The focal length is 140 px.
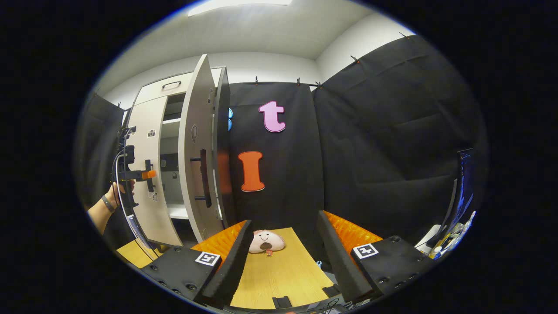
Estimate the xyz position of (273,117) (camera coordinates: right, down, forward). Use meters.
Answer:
(-0.047, -0.363, 1.008)

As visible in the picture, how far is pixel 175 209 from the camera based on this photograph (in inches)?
19.74

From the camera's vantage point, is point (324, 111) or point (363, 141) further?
point (324, 111)

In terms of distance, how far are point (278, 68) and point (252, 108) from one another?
1.296 meters

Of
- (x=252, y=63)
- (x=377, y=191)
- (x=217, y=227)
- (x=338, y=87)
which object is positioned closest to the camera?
(x=217, y=227)

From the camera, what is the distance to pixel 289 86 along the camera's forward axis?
1076mm

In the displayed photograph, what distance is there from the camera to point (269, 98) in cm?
102.5

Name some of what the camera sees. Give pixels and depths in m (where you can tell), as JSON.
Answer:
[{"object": "smiling plush toy", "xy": [266, 242], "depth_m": 0.624}, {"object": "wooden table", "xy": [284, 278]}]

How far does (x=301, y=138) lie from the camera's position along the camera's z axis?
102.8 cm

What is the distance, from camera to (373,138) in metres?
0.685

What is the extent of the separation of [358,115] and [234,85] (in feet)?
3.308

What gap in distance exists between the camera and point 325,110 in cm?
103.3

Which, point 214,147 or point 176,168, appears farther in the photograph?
point 176,168

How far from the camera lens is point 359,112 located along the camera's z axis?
75.9 cm

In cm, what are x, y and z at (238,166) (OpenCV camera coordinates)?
(-29.1, 5.1, 94.8)

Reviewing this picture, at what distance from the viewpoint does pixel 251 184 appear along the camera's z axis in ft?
3.135

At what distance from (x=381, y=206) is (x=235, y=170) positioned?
0.984 metres

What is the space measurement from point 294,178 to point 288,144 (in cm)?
28.2
